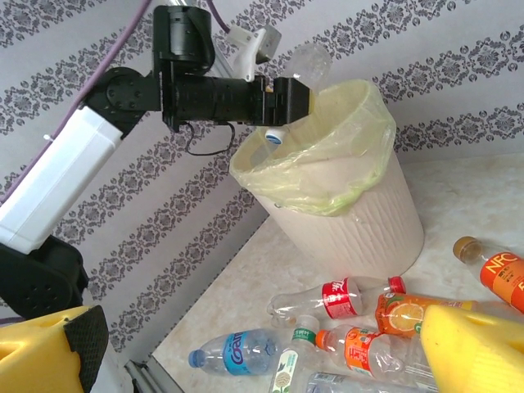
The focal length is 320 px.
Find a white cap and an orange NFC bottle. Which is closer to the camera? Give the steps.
White cap: pixel (275, 135), depth ≈ 46.1 cm
Orange NFC bottle: pixel (499, 269), depth ≈ 40.6 cm
Depths: 40.6 < 46.1
Answer: orange NFC bottle
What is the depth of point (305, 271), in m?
0.702
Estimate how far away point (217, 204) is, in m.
0.966
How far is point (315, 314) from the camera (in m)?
0.543
